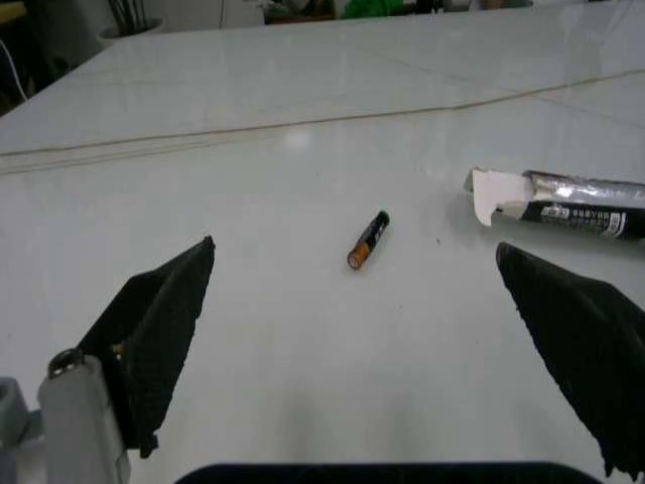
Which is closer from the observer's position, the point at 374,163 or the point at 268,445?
the point at 268,445

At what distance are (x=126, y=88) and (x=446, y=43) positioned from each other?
1.437ft

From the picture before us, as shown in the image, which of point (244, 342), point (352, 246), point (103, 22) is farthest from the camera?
point (103, 22)

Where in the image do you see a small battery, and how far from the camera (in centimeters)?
(369, 240), 19.6 centimeters

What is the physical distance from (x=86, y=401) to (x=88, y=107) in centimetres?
44.3

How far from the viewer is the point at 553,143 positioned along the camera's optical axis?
0.265 meters

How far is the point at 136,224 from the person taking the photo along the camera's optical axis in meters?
0.242

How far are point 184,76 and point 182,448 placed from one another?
1.341ft

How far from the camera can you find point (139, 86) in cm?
43.5

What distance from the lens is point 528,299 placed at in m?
0.099

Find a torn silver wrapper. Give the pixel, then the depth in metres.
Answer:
(563, 205), 0.188 metres

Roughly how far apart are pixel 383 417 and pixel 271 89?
1.075 feet

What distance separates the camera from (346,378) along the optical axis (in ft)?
0.505

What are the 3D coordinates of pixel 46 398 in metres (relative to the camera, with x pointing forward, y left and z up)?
(0.062, 0.052, -0.022)

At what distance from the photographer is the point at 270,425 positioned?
0.143 meters

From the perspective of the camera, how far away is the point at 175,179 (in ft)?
0.911

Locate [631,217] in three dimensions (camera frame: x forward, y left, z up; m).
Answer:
(0.177, -0.171, 0.012)

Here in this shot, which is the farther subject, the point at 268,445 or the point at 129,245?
the point at 129,245

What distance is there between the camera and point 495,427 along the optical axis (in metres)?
0.135
